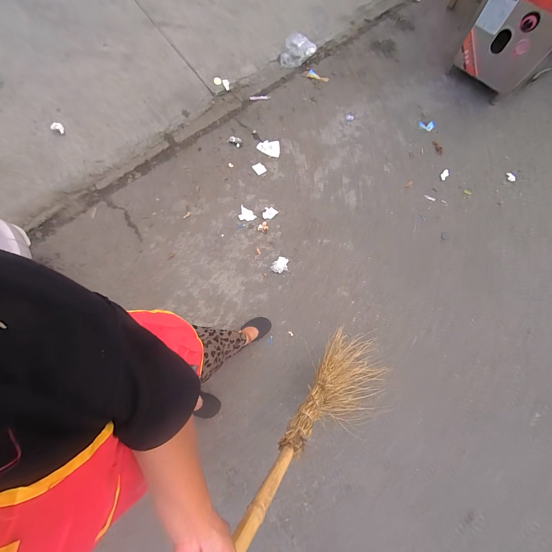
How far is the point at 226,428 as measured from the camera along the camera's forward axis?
109.7cm

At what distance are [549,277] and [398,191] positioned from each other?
2.762 ft

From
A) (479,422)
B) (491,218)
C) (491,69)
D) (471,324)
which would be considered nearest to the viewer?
(479,422)

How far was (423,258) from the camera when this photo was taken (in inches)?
51.38

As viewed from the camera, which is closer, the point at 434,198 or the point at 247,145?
the point at 434,198

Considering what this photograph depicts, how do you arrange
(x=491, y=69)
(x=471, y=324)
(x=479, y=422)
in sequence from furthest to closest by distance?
(x=491, y=69) > (x=471, y=324) > (x=479, y=422)

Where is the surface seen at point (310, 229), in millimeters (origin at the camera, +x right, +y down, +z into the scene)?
(186, -248, 1412)

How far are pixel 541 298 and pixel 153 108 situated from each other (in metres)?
2.298

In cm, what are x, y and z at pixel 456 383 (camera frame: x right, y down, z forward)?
(76.8, 45.7, 111.9)

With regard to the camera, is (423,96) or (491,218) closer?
(491,218)

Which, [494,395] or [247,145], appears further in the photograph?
[247,145]

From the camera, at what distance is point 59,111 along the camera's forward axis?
141.7 centimetres

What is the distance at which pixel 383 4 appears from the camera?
1899mm

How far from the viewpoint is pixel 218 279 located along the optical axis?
1.298m

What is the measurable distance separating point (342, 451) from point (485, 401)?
62.9cm

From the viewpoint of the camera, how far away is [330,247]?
52.36 inches

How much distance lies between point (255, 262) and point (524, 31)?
1799mm

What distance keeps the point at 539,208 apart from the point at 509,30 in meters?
0.941

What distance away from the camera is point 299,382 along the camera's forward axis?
1127 mm

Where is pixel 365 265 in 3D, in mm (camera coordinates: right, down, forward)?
(451, -51, 1319)

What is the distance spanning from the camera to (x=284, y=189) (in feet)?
4.790

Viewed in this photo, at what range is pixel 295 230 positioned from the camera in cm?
141.9

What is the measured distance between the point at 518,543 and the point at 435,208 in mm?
1407
